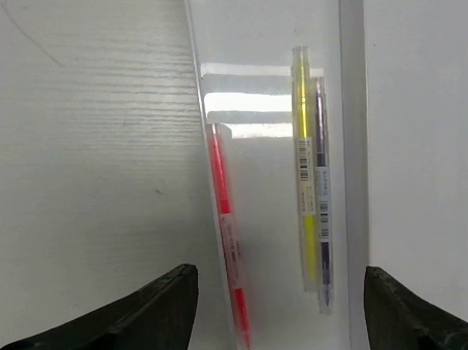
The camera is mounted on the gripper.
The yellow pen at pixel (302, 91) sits ten inches from the camera.
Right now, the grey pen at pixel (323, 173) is five inches from the gripper tips.
